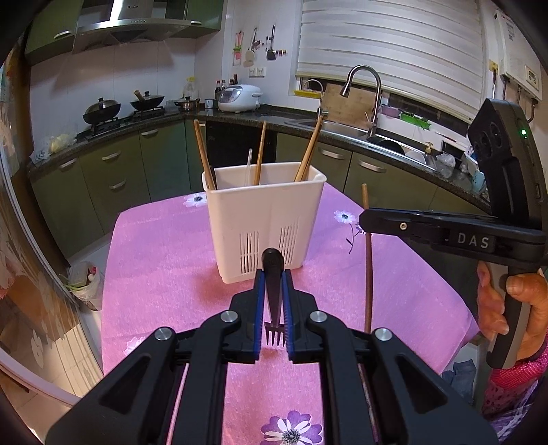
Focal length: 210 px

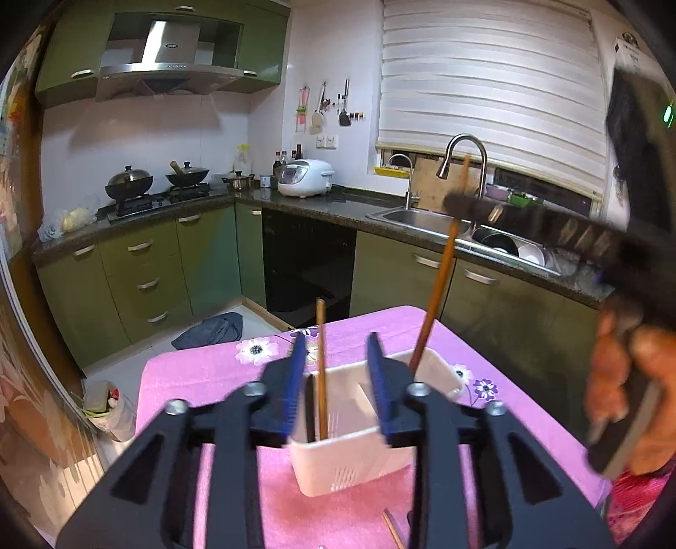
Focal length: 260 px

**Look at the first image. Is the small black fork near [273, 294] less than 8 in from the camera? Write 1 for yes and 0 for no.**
1

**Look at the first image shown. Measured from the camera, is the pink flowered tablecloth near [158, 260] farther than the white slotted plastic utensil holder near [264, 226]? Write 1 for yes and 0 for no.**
1

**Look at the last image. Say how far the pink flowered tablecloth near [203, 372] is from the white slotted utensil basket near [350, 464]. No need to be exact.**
roughly 12 in

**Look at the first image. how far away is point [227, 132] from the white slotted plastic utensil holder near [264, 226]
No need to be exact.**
roughly 45 in

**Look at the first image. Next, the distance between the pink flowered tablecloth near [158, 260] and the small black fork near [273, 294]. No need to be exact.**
roughly 11 in

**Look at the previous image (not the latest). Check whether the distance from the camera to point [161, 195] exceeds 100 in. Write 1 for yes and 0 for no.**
0

